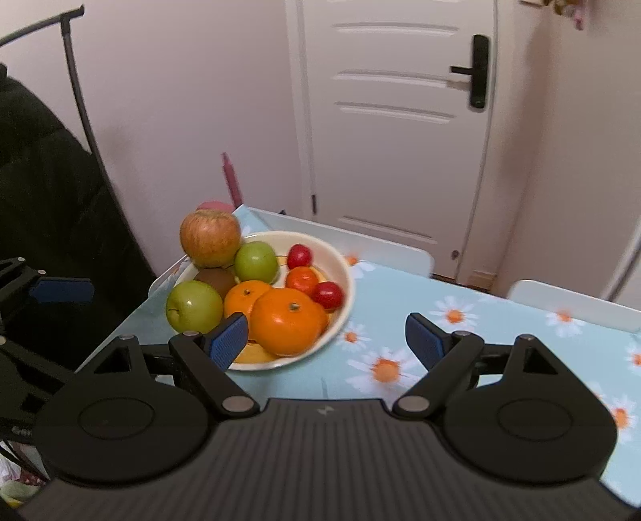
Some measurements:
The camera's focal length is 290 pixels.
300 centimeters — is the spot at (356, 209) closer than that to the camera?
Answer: yes
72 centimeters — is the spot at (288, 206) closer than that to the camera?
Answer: no
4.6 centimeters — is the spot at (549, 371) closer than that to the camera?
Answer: no
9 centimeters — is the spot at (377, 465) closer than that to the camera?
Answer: yes
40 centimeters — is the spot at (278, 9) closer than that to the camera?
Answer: no
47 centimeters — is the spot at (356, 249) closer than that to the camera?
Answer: yes
